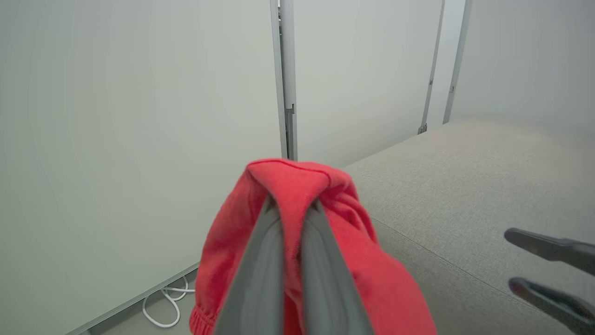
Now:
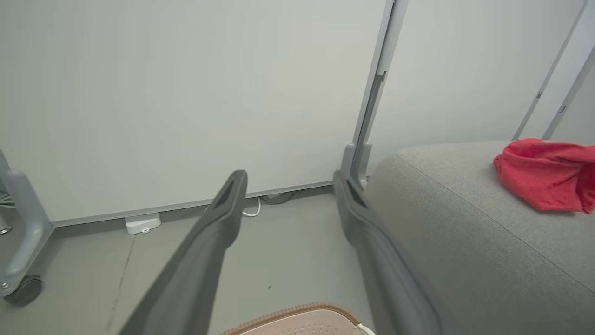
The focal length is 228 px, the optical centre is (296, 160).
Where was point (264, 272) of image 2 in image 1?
out of view
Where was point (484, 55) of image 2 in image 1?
[376, 63]
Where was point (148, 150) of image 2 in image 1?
[44, 269]
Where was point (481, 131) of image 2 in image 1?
[395, 126]
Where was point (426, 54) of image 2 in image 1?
[325, 77]
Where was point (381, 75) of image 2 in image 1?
[290, 108]
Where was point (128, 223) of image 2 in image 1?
out of view
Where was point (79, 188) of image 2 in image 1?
out of view
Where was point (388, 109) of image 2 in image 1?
[307, 134]
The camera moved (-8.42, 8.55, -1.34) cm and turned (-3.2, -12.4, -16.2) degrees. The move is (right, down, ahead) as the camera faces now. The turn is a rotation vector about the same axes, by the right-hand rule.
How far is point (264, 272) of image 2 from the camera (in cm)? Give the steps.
Same point in image 1: out of view, so can't triangulate
Depth by eye ≈ 60.5 cm
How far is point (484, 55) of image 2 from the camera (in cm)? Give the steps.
Same point in image 1: (376, 63)
Lens distortion: too large to triangulate
Depth by eye ≈ 86.0 cm
